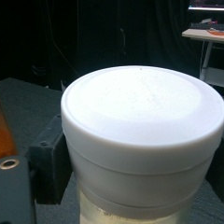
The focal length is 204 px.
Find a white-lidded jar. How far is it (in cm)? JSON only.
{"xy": [143, 135], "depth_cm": 5.9}
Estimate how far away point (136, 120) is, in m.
0.06
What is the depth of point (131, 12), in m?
1.69
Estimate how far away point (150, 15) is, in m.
1.87
